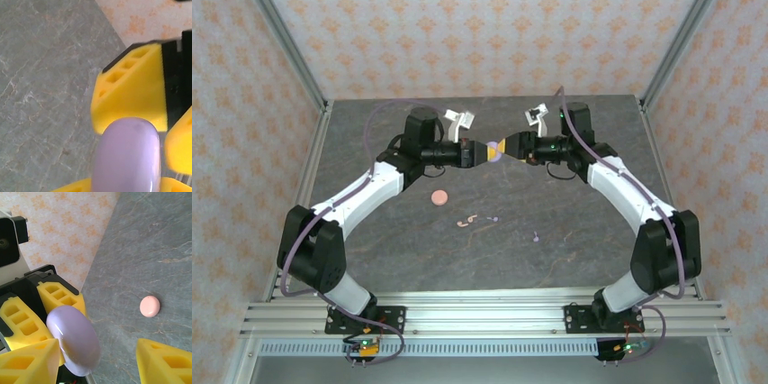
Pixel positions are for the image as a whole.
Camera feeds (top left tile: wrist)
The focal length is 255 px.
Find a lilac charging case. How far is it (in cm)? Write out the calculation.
Location: (125, 178)
Opposite edges: (91, 185), (159, 185)
Size in the image = 159 - 91 = 68 px
Actual size ≈ 1.9 cm
Depth = focal length · actual size / size in the image = 255 · 1.9 / 68 = 7.1 cm
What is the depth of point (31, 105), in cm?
37.5
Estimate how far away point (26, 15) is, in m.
0.444
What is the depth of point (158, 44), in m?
0.154
